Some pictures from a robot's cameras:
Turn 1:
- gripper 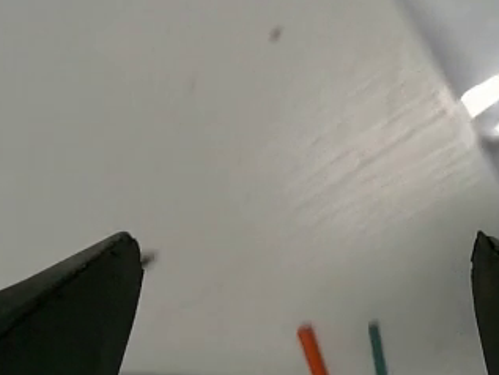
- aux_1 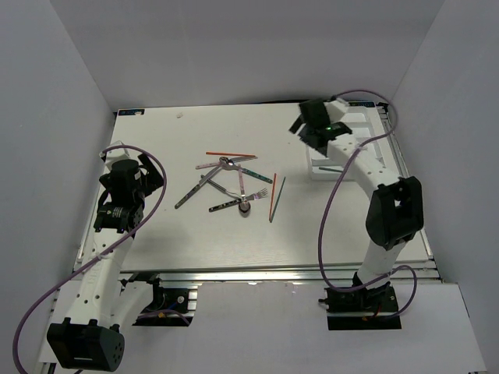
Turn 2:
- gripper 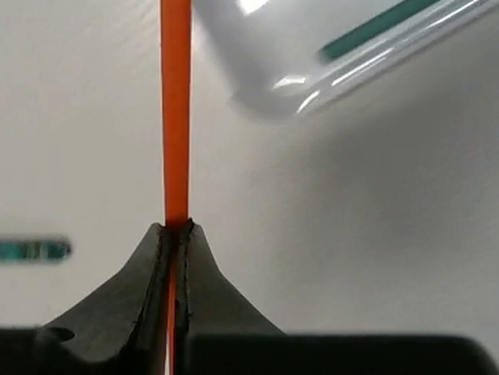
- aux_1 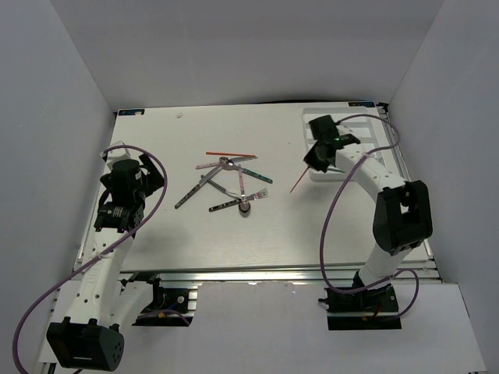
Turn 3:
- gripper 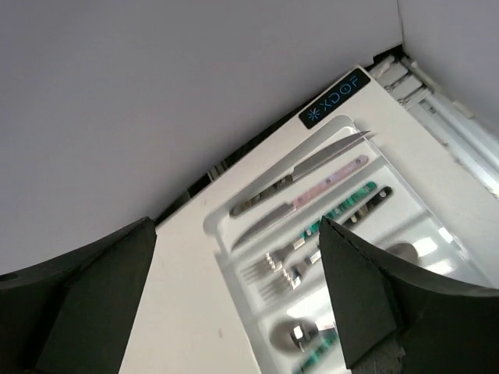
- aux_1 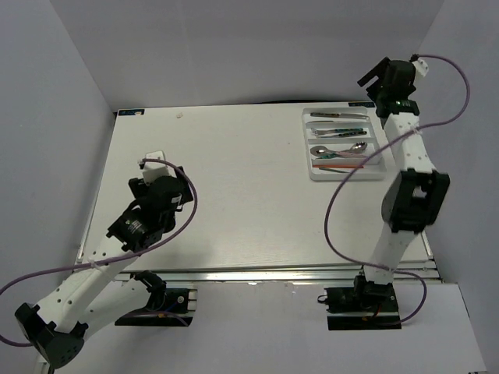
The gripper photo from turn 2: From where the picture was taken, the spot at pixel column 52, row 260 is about 0.285 m away.
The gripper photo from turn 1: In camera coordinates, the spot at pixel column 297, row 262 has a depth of 0.331 m.
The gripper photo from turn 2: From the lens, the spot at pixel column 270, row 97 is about 0.232 m away.
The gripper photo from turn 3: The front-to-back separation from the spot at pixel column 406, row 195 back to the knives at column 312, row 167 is 0.069 m.
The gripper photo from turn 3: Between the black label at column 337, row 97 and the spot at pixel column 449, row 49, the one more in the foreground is the spot at pixel column 449, row 49.
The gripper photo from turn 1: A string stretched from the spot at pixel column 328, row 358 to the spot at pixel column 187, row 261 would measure 0.097 m.
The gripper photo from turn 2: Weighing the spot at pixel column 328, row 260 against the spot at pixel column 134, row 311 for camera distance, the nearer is the spot at pixel column 134, row 311.
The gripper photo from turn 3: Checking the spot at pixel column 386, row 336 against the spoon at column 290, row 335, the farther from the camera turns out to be the spoon at column 290, row 335.
